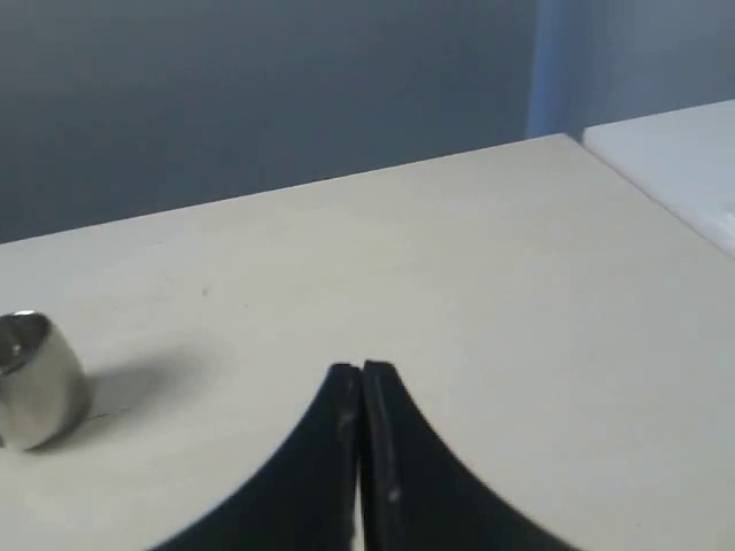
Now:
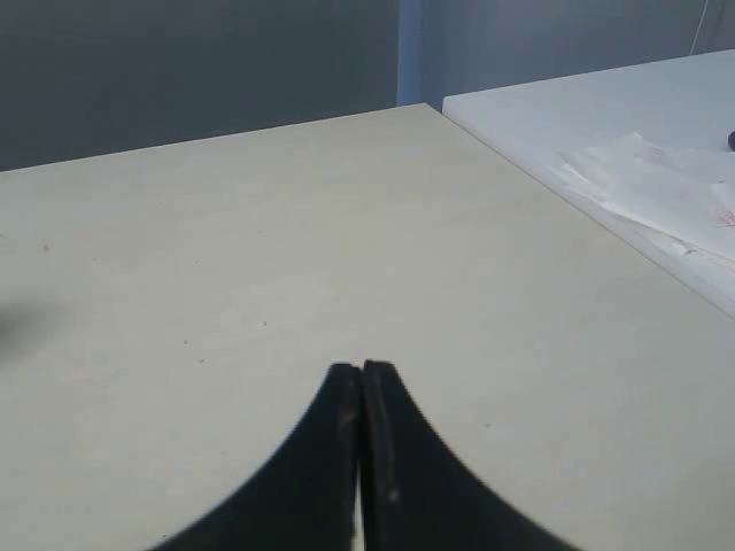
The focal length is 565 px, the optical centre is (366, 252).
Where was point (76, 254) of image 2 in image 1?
[231, 299]
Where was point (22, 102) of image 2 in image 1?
[181, 142]
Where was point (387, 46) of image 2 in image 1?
[521, 67]
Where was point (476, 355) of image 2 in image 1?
[630, 443]
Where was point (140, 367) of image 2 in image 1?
[291, 424]
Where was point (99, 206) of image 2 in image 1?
[249, 248]
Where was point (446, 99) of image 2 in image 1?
[588, 130]
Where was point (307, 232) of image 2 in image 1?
[443, 284]
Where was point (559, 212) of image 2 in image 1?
[724, 272]
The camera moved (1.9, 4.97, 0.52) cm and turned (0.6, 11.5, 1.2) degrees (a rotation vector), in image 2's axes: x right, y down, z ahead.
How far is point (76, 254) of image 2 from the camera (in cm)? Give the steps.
Match in image 1: (231, 299)
Lens distortion: small
With the camera's turn undone = (231, 299) rotated by (-0.6, -11.5, -1.2) degrees = (104, 313)
Disparity in y = 313 - 254 = 59 px
Pixels from centre = 313 - 252 = 61 px
Depth = (focal length * move down - pixels from centre * move ahead) / disparity = (565 * 4.97 - 61 * 0.52) / 59 = (2808.05 - 31.72) / 59 = 2776.33 / 59 = 47.1 cm
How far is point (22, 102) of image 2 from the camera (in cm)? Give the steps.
Match in image 1: (181, 142)
Lens distortion: small
With the camera's turn undone = (181, 142) rotated by (-0.6, -11.5, -1.2) degrees = (43, 144)
Disparity in y = 144 - 102 = 42 px
Pixels from centre = 144 - 252 = -108 px
Depth = (focal length * move down - pixels from centre * move ahead) / disparity = (565 * 4.97 - (-108) * 0.52) / 42 = (2808.05 - (-56.16)) / 42 = 2864.21 / 42 = 68.2 cm
